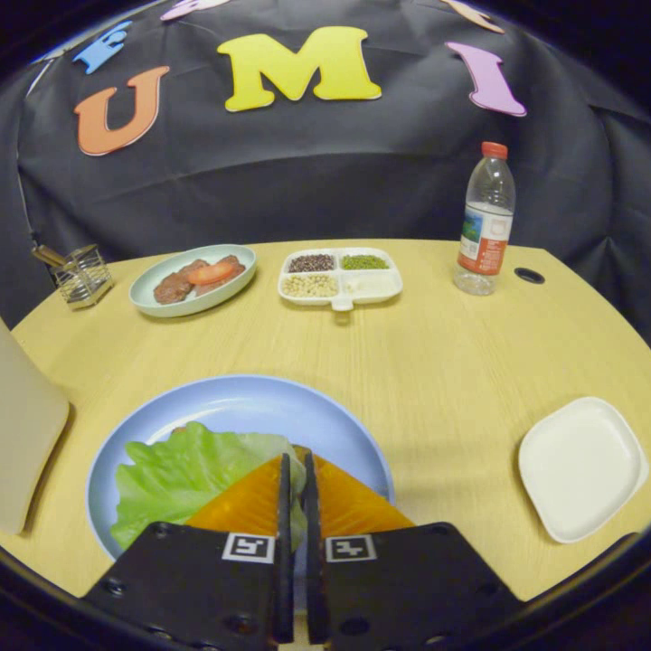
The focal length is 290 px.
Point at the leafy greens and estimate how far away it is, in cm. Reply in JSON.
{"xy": [175, 475], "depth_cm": 13.9}
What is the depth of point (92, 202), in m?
0.572
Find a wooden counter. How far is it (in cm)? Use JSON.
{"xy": [447, 362], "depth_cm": 25.6}
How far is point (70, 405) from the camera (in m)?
0.233
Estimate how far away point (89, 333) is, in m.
0.355
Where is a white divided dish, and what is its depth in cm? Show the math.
Position in the image: (379, 287)
Endpoints: (277, 282), (400, 277)
Size in pixels = √((400 - 277)² + (282 - 277)²) = 123 px
Actual size ≈ 16.7 cm
Distance = focal length · actual size / size in pixels = 290 · 16.7 / 123 = 39.4 cm
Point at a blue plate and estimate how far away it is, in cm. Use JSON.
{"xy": [266, 407], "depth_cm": 21.5}
